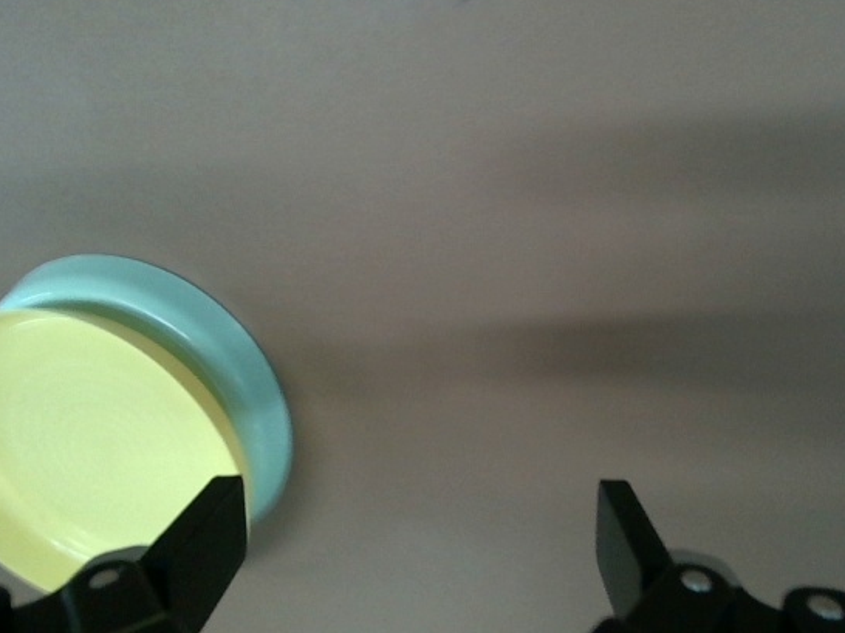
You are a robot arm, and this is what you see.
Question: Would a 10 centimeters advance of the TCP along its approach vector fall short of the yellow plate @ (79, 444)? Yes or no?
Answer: Yes

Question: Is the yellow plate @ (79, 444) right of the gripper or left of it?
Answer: left

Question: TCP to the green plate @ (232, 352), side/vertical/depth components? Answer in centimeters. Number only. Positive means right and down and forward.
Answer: [-10.2, -0.8, +12.9]

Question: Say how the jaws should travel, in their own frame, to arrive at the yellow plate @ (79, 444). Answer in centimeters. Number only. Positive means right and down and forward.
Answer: [-19.4, +4.7, +14.9]

